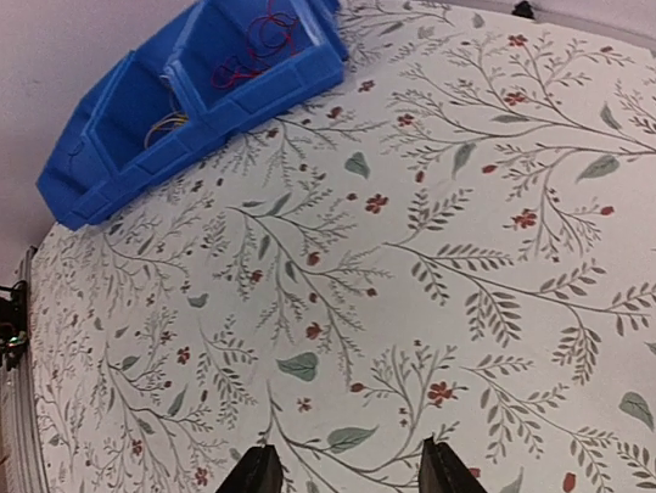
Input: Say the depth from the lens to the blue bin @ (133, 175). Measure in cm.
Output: Roughly 45.9 cm.
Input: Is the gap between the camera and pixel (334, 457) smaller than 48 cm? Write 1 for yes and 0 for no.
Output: 1
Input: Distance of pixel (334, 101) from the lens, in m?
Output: Somewhere near 0.385 m.
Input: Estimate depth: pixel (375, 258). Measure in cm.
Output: Around 27.3 cm.
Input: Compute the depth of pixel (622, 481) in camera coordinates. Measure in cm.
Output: Its depth is about 13.6 cm.
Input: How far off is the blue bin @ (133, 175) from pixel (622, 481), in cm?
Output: Estimated: 52.8 cm.
